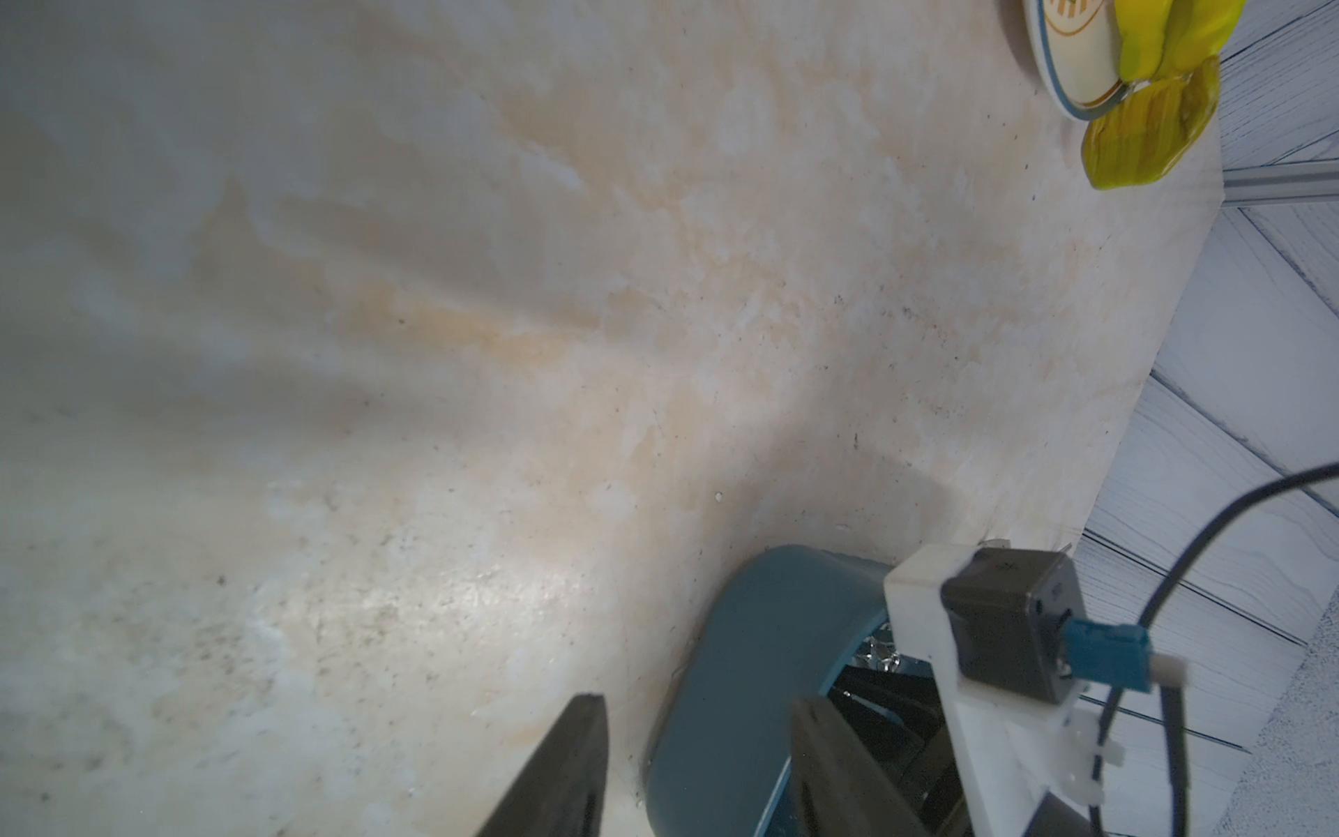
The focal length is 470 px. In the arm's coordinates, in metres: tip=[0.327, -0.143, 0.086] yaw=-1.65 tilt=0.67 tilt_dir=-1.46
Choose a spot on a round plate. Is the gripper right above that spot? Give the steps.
Round plate: at (1071, 27)
Going straight down, the gripper lands at: (542, 540)
Error right in the image: about 0.277 m
Error up in the image: about 0.177 m
Image right, in the arm's axes = (cos(yaw), sin(yaw)) = (cos(-1.65), sin(-1.65)) = (-0.079, -0.997)
Image up, in the arm's axes = (-sin(yaw), cos(yaw)) = (0.997, -0.079)
Move = error right * image right + error up * image up = 0.277 * (-0.079, -0.997) + 0.177 * (0.997, -0.079) = (0.155, -0.290) m
New position = tip + move = (0.327, -0.143) + (0.155, -0.290) = (0.482, -0.433) m
Distance to move = sqrt(0.155^2 + (-0.290)^2) = 0.329 m
Lined up (within 0.02 m)? 0.329 >= 0.02, so no
